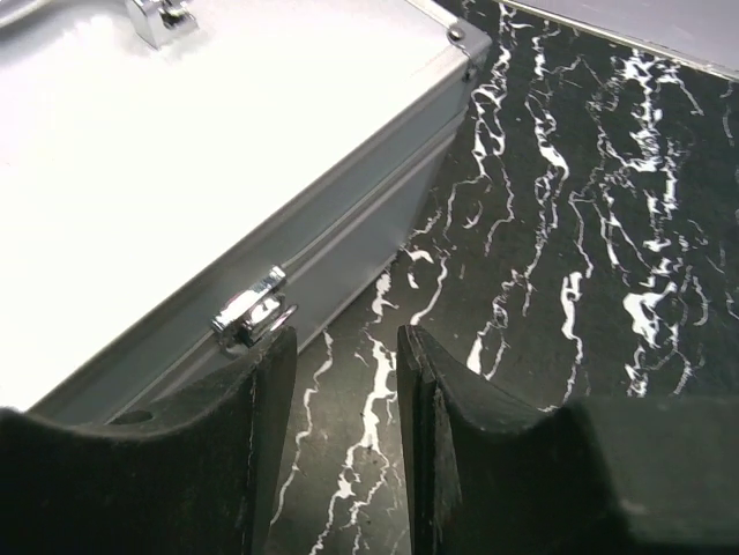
camera range to pixel x=233, y=90 ... 0.143 m
pixel x=407, y=37 to pixel x=331, y=105 dist ... 0.045 m
Euclidean pixel x=532, y=252–pixel x=703, y=222 ... 0.155 m
more distant of pixel x=331, y=105 / pixel x=703, y=222 ... pixel x=703, y=222
lens-to-pixel x=532, y=252 distance ... 0.323 m
depth at pixel x=366, y=154 ... 0.146 m
